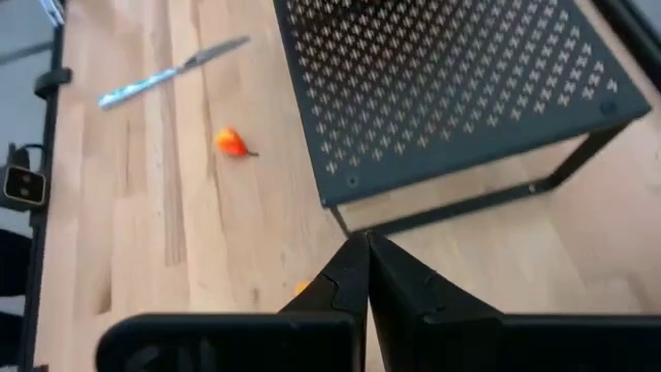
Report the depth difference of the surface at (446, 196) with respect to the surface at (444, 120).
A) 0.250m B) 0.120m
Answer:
B
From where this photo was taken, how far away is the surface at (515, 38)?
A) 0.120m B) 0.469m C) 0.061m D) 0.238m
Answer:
D
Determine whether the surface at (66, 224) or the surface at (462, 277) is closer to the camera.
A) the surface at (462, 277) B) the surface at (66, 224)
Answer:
A
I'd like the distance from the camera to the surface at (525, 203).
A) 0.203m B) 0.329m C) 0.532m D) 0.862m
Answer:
B
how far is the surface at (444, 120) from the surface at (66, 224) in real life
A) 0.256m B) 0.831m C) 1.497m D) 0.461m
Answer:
D
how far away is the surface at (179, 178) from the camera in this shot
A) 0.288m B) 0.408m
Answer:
B
